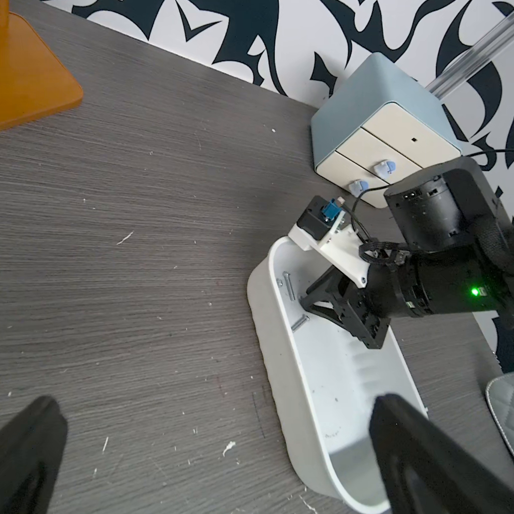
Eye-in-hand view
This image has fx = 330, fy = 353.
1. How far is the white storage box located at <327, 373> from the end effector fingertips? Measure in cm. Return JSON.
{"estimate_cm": 35.4}
